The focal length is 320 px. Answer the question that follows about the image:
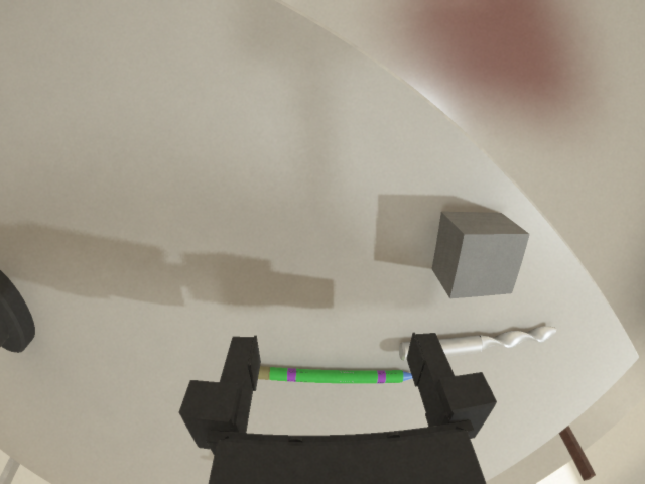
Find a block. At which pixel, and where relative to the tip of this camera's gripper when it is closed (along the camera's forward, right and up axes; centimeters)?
(478, 253), offset (-1.2, 6.8, 4.8)

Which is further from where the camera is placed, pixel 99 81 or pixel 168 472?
pixel 168 472

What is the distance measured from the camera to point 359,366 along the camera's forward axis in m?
0.211

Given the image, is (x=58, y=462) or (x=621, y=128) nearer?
(x=58, y=462)

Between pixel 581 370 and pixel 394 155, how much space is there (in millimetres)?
319

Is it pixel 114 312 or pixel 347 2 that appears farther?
pixel 347 2

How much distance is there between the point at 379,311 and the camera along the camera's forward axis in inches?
7.46

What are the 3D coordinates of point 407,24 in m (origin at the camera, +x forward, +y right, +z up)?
(0.736, 0.242, 0.616)

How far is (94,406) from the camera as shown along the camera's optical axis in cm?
24.3

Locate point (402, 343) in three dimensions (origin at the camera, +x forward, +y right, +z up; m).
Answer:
(0.197, 0.052, -0.066)

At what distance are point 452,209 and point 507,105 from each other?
3.113 feet

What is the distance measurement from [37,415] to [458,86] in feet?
3.955

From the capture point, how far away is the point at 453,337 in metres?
0.203

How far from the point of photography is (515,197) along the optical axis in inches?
6.28

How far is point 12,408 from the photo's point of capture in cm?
27.7

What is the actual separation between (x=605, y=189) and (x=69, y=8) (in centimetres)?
158.8

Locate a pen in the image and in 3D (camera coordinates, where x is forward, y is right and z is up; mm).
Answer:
(333,375), at (204, 7, -91)

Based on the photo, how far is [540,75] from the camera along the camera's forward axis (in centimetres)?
78.3

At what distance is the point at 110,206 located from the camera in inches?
6.06
